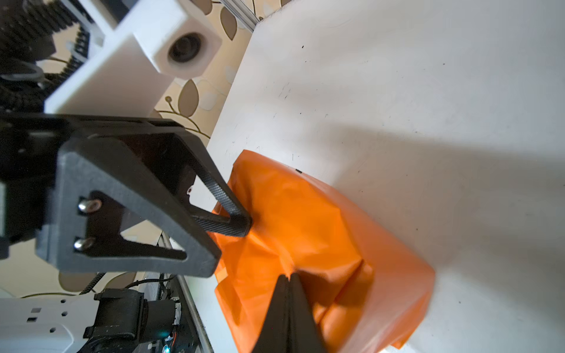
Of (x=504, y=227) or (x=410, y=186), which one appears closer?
(x=504, y=227)

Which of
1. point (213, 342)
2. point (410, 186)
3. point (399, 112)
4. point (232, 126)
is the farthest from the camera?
point (232, 126)

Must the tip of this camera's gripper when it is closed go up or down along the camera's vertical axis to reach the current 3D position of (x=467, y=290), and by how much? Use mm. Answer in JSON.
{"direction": "down", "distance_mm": 32}

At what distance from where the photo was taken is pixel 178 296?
0.425 metres

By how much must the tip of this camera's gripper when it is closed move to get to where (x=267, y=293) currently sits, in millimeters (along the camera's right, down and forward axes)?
(-11, 10, 10)

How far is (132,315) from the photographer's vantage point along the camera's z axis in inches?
13.36

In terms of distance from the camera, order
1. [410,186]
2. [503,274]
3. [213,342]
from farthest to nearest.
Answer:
[213,342]
[410,186]
[503,274]

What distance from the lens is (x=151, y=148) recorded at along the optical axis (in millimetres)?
128

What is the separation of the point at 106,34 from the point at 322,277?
14.8 centimetres

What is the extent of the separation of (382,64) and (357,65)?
0.133ft

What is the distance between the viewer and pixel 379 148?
226mm

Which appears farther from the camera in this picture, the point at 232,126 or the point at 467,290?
the point at 232,126

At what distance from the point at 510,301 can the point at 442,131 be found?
13.0 centimetres

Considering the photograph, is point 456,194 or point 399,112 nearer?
point 456,194

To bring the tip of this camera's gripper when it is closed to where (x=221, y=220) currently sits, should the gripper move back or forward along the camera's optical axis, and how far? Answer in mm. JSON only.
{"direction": "forward", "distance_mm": 46}

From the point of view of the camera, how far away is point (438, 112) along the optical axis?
19.5 cm

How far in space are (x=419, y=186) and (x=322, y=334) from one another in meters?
0.162

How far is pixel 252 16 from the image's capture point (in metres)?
0.666

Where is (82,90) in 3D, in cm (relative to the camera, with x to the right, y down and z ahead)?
(-10.1, -3.7, 9.6)

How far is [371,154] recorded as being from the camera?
230 mm

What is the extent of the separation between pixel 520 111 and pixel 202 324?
50.4 centimetres

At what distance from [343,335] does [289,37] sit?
530 mm

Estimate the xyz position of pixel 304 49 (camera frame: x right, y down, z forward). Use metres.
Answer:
(0.031, -0.233, 0.402)

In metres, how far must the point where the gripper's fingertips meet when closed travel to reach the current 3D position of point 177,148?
0.115

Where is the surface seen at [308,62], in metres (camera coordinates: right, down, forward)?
(0.038, -0.197, 0.378)

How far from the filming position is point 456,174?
0.171m

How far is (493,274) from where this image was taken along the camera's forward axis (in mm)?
140
